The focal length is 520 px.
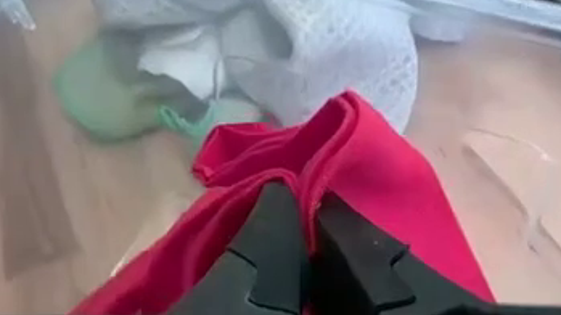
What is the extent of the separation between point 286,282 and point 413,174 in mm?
69

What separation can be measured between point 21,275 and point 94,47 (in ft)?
0.48

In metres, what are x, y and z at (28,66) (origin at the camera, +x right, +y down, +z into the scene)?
(-0.192, -0.069, 0.379)

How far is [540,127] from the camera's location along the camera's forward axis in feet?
1.07

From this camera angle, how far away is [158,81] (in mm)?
316

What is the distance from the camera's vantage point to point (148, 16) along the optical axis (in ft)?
0.99

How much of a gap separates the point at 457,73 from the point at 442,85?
0.02 meters

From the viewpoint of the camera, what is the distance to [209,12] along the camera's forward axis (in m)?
0.31

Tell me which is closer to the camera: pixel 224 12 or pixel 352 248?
pixel 352 248

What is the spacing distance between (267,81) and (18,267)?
170 mm

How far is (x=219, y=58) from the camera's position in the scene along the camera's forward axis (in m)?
0.31

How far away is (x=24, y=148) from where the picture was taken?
330 mm

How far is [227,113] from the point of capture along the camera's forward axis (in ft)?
0.96

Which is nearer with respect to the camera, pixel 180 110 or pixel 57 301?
pixel 57 301

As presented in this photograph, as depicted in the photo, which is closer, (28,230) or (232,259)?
(232,259)

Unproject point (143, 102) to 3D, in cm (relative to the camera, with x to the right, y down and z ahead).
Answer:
(-8.7, -3.5, 32.3)

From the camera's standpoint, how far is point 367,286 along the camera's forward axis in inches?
2.63

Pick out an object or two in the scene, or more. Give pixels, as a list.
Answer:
- red towel (373, 204)
